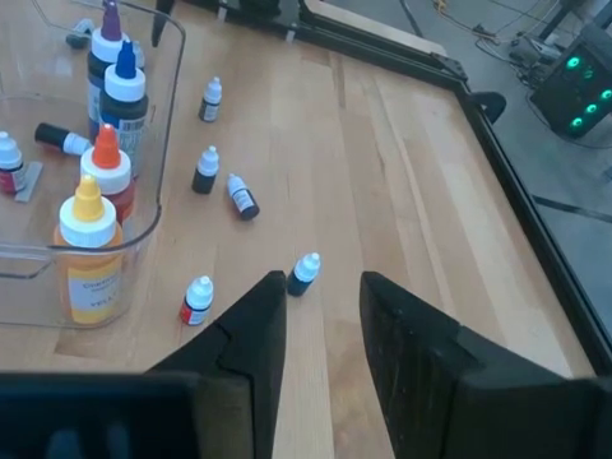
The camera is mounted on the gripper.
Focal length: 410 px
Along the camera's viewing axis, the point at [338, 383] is 0.305 meters out.
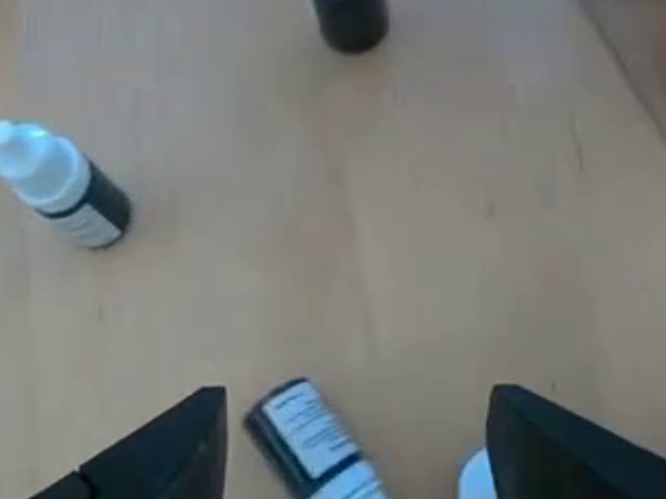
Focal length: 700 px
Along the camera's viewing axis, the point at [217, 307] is 0.183 meters out.
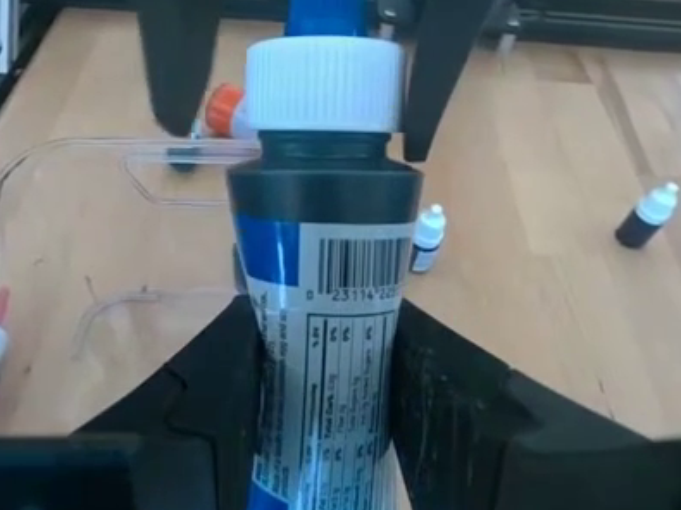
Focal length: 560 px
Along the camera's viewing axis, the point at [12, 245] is 0.322 meters out.
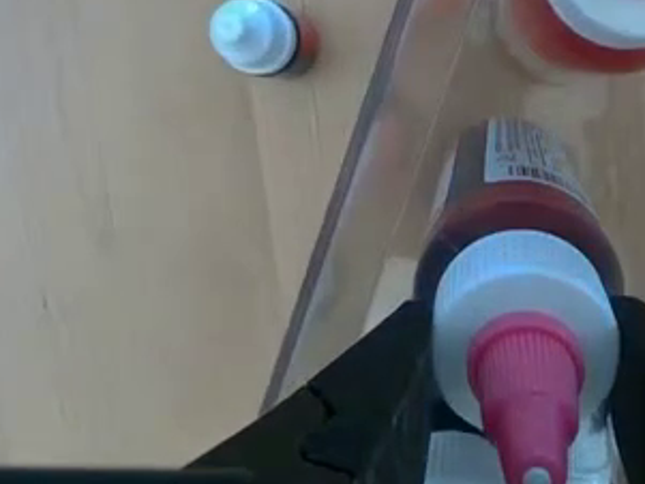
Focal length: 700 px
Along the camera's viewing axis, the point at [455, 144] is 0.193 meters out.
